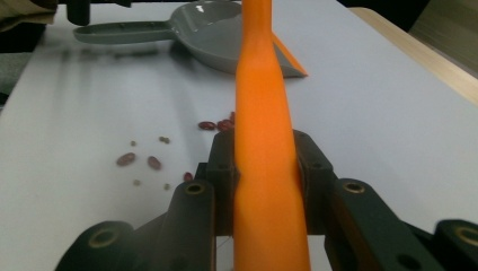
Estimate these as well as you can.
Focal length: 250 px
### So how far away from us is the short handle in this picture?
27.5 cm

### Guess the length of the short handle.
10.3 cm

